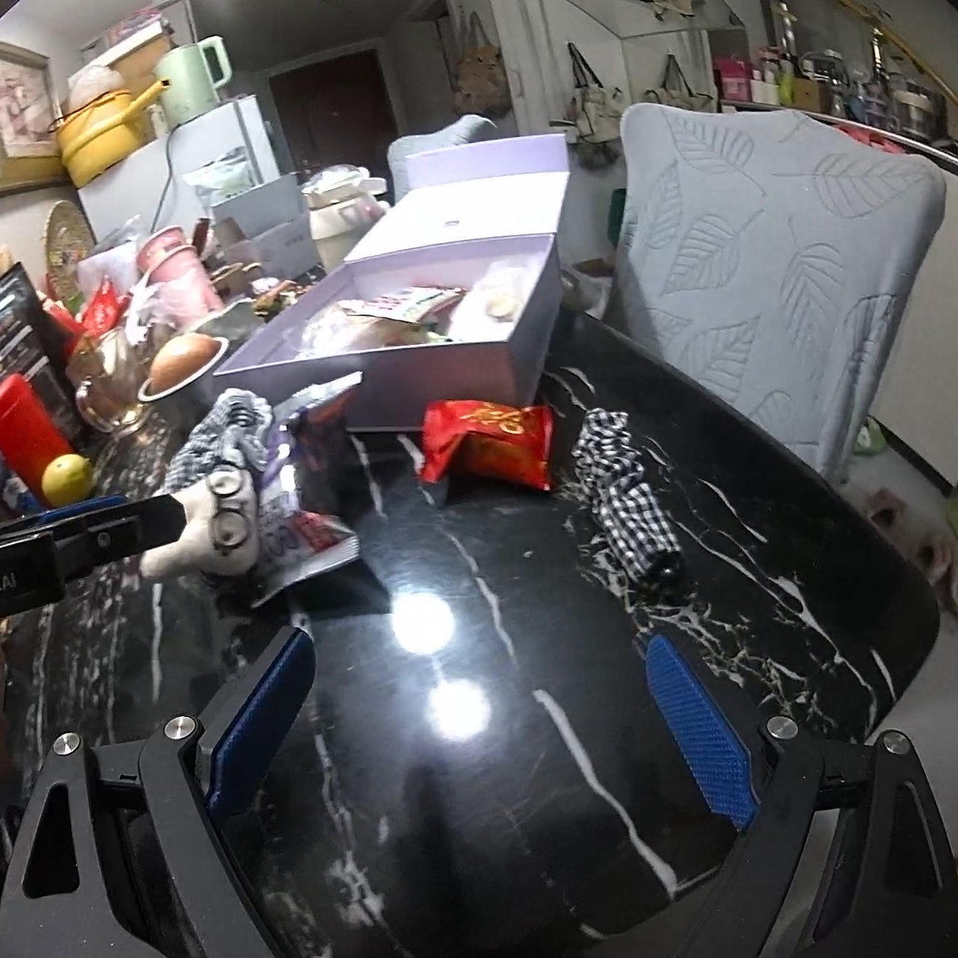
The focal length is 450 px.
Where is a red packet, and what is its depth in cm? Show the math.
Position in the image: (480, 437)
Edge pixels: (423, 438), (549, 448)
Size in the image = √((549 − 423)² + (448 − 438)²) = 126 px
Real size ≈ 6.4 cm
Distance = focal length × real size / size in the image = 450 × 6.4 / 126 = 22.9 cm
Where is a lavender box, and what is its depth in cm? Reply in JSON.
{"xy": [480, 204], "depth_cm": 42.9}
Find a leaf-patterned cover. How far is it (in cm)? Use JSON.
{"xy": [774, 241], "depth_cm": 35.4}
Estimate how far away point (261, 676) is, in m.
0.087
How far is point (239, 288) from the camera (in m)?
0.557
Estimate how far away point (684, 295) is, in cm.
47.6
